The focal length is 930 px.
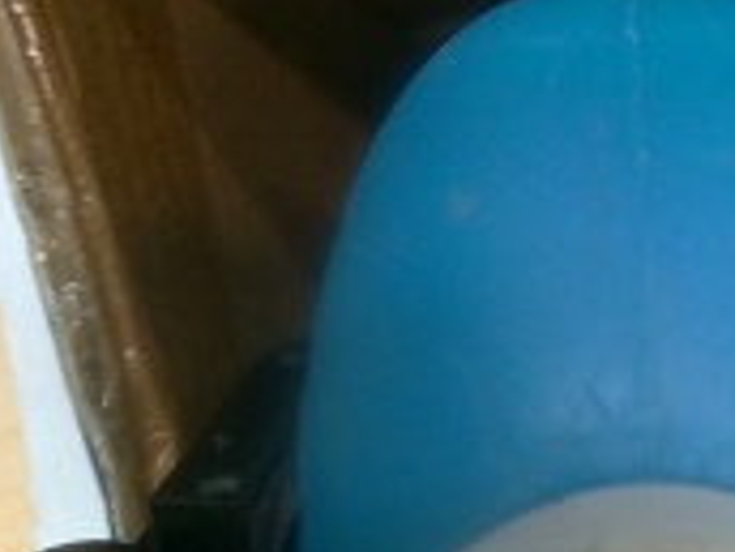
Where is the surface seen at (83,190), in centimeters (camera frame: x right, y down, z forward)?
(-2.4, -0.7, 8.6)

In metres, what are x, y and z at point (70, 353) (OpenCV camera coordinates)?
(-0.026, 0.007, 0.086)

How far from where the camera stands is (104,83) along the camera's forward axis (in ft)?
0.304

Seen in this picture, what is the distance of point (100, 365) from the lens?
3.36 inches

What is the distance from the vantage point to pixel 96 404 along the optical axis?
75 millimetres

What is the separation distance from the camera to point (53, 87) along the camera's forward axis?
86mm

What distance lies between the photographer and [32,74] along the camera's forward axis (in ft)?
0.276

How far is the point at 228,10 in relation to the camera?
108mm

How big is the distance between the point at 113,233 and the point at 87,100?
0.040ft

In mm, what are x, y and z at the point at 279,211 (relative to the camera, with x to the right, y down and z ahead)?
(-10, -7, 111)

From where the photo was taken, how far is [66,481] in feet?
0.948

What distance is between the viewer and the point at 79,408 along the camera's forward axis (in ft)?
0.249

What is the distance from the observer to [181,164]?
0.104m
